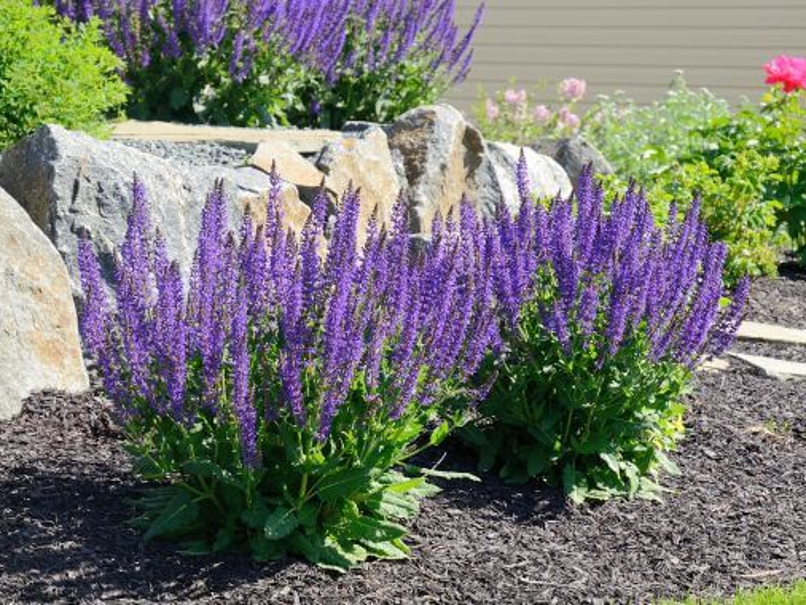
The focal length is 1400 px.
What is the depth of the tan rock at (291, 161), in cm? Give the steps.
Edges: (255, 148), (323, 180)
Physical span ≈ 31.4 cm
Apparent span = √((323 - 255)² + (180 - 148)²) = 75 px
Distance = focal length × physical span / apparent span = 1400 × 31.4 / 75 = 586.1 cm
